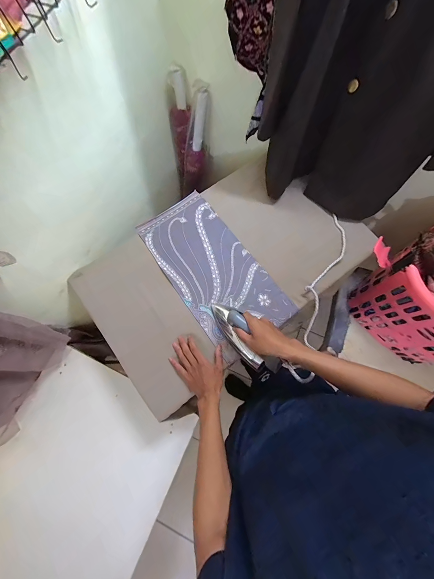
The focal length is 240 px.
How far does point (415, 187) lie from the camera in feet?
2.569

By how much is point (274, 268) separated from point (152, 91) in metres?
0.625

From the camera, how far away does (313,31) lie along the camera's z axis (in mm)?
418

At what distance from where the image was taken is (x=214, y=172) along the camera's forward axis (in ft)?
3.081

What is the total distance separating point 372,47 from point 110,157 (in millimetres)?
630

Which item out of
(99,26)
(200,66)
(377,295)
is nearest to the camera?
(99,26)

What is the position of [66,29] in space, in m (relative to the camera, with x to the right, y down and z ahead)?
(-0.273, -0.471, 0.439)

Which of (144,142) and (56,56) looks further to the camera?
(144,142)

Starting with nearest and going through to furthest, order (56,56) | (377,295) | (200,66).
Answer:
(56,56) < (200,66) < (377,295)

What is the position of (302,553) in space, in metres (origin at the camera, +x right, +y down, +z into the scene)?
(0.084, 0.257, 0.236)

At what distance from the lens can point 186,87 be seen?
740mm

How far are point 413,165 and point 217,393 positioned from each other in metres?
0.691

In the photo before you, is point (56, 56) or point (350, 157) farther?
point (350, 157)

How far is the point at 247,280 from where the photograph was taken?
2.224ft

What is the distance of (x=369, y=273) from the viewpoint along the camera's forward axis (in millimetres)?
1041

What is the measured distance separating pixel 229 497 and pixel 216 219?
0.645 m

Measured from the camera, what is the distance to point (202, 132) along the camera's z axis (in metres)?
0.837

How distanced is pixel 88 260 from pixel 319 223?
71.4 cm

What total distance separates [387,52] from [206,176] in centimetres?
63.8

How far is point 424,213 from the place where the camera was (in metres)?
0.812

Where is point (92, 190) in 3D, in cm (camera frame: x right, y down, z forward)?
(-35.2, -28.1, 68.6)

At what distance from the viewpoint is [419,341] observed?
754 millimetres

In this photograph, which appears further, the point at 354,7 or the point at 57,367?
the point at 57,367
